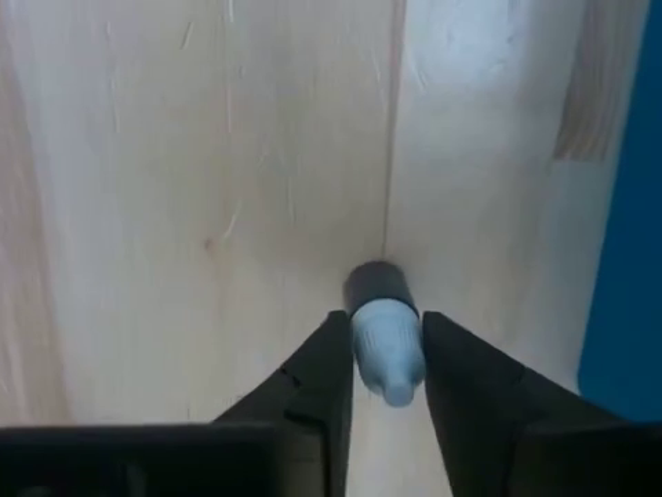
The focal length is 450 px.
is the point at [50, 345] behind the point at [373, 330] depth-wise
Yes

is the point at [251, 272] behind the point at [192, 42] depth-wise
Yes

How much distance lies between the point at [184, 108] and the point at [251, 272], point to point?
~47 mm

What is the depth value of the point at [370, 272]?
~125 mm

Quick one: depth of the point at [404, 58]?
~110 mm

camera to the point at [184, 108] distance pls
~114 mm

